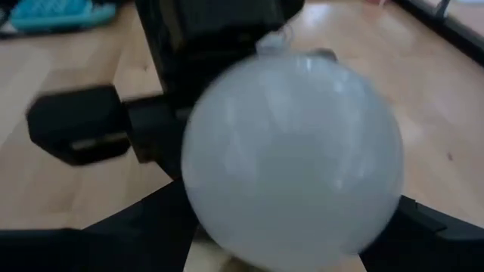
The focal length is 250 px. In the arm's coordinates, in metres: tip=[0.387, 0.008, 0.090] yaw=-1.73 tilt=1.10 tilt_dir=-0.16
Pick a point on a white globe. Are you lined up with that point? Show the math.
White globe: at (293, 159)
Going straight down, the gripper lands at: (267, 179)
Gap right in the image ≈ 0.002 m
Gap up in the image ≈ -0.021 m (measured in the arm's xy plane; from this camera angle, the point appears above the landing spot)
Image right, in the arm's axes = (cos(yaw), sin(yaw)) = (cos(-1.73), sin(-1.73)) = (-0.159, -0.987)
Image up, in the arm's axes = (-sin(yaw), cos(yaw)) = (0.987, -0.159)
Move = gap right × image right + gap up × image up = 0.002 × (-0.159, -0.987) + (-0.021) × (0.987, -0.159) = (-0.021, 0.001) m
Goal = tip + move = (0.387, 0.008) + (-0.021, 0.001) = (0.366, 0.009) m
Length of the move = √((-0.021)² + 0.001²) = 0.021 m
Lined up (within 0.02 m)? 0.021 ≥ 0.02, so no
